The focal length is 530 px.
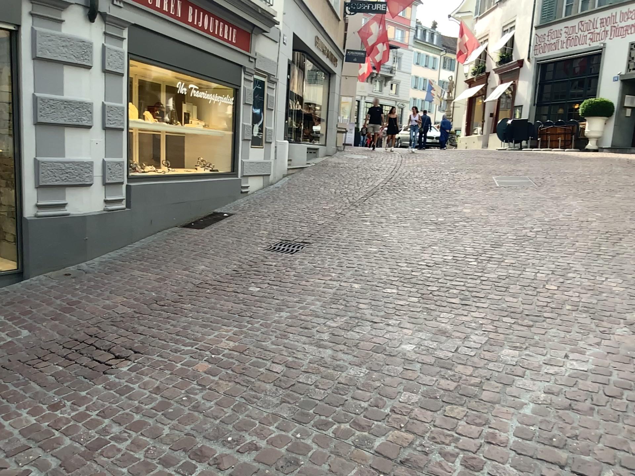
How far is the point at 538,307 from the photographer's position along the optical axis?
12.7 ft

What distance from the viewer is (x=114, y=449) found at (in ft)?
7.59

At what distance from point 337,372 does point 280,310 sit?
1.06m

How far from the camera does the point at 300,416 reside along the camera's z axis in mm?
2496

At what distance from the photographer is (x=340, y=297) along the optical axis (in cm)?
413

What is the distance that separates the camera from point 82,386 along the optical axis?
114 inches

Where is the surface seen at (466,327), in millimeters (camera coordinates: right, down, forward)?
(1012, 585, 3475)

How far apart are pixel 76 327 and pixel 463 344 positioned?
2622mm

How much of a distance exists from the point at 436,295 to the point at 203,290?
1908 millimetres

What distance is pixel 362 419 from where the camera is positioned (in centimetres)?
245

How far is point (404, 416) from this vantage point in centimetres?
246

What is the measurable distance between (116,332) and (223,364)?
0.99 meters

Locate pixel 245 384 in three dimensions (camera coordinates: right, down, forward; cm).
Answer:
(-36, 78, 282)

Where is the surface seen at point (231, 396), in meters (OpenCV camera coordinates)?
(-0.42, 0.81, 2.70)

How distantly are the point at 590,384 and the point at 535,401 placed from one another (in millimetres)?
378

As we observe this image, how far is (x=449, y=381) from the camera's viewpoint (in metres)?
2.75

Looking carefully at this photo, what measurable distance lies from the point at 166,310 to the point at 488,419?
248 centimetres

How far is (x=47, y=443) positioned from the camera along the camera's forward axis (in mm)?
2369
